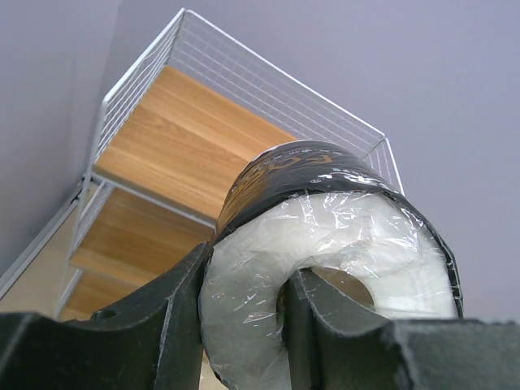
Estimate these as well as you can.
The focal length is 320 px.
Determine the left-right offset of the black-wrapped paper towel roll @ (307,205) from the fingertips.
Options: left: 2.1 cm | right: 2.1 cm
right: 2.1 cm
